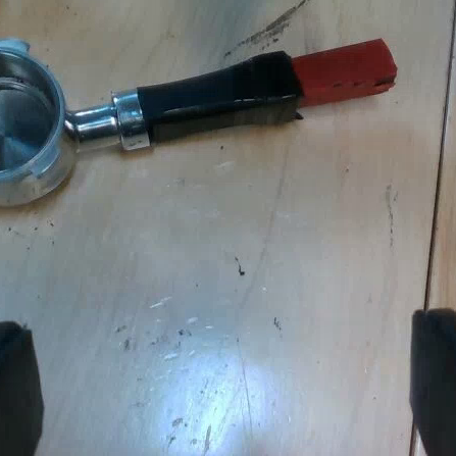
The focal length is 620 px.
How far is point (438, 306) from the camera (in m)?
0.27
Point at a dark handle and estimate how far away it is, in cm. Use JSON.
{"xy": [256, 91], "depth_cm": 27.2}
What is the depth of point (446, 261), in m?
0.28
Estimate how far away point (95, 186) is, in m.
0.28
